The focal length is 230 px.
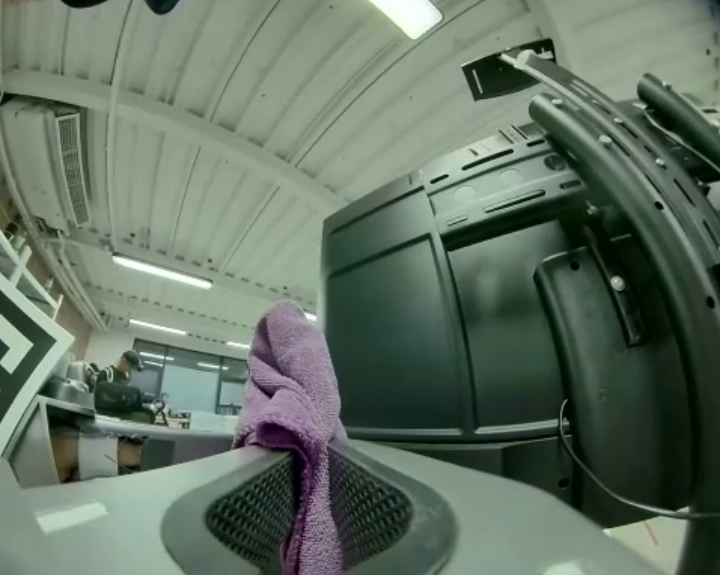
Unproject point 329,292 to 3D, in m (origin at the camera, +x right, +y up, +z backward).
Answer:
(-0.067, -0.011, -0.498)

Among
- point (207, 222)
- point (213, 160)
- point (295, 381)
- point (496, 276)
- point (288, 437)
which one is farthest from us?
point (207, 222)

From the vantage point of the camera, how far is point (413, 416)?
291mm

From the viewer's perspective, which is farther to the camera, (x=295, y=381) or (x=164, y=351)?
(x=164, y=351)

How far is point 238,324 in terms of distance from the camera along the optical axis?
12.893ft

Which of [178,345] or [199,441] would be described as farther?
[178,345]

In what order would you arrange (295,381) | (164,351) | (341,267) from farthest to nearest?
1. (164,351)
2. (341,267)
3. (295,381)

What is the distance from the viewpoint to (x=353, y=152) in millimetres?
1711

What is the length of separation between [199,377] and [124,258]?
2.996 metres

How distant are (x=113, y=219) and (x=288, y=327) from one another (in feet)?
9.628

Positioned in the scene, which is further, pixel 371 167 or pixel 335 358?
pixel 371 167

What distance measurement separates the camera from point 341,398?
364 millimetres

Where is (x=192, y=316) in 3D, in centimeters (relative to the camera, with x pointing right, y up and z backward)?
(-303.3, -46.3, -342.4)

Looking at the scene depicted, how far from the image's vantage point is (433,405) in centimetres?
28.5

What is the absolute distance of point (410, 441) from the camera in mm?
273

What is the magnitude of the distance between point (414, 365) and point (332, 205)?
1796 millimetres

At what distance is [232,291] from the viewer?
9.697 feet

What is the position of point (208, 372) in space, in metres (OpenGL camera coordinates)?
(-3.037, -1.684, -3.749)

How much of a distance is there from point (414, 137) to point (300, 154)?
2.865 feet

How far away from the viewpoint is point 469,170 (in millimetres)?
439

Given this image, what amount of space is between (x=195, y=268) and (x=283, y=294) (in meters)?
1.409

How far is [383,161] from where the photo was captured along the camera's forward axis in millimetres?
1805

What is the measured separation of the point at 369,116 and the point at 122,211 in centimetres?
256.2
